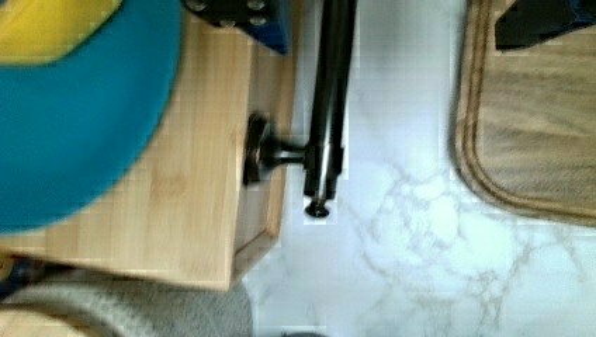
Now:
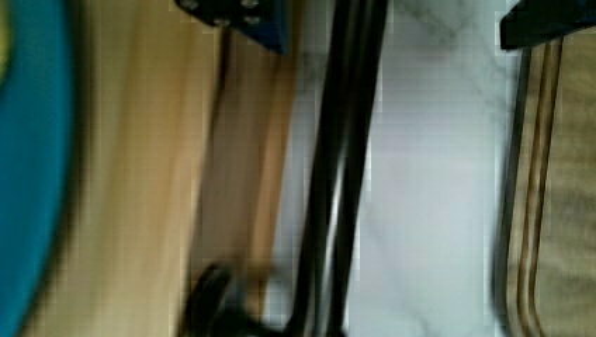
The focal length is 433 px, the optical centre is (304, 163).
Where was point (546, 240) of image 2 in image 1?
[484, 106]
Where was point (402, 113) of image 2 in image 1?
[385, 21]
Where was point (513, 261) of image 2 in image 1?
[461, 119]
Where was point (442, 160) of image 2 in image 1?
[413, 55]
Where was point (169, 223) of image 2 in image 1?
[239, 64]
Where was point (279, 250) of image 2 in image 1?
[295, 125]
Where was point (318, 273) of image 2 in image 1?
[326, 109]
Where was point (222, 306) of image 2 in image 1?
[264, 135]
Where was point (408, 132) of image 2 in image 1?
[389, 35]
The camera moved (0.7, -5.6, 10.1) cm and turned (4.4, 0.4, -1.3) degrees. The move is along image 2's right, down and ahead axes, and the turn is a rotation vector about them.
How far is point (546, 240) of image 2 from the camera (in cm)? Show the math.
Match in image 1: (484, 106)
Lens distortion: small
Without the rotation = (484, 106) rotated by (-4.4, -0.4, 1.3) degrees = (480, 144)
Disparity in y = 144 - 240 = -96 px
Pixels from centre = 144 - 163 = -19 px
Depth = (focal length * move down - pixels from centre * move ahead) / disparity = (433 * (-5.6) - (-19) * 10.1) / (-96) = (-2424.8 - (-191.9)) / (-96) = -2232.9 / (-96) = 23.3 cm
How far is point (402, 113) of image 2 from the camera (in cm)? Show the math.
Match in image 1: (385, 21)
Lens distortion: small
Without the rotation = (385, 21) rotated by (-4.4, -0.4, 1.3) degrees = (383, 59)
Disparity in y = 59 - 113 = -54 px
Pixels from centre = 59 - 163 = -104 px
Depth = (focal length * move down - pixels from centre * move ahead) / disparity = (433 * (-5.6) - (-104) * 10.1) / (-54) = (-2424.8 - (-1050.4)) / (-54) = -1374.4 / (-54) = 25.5 cm
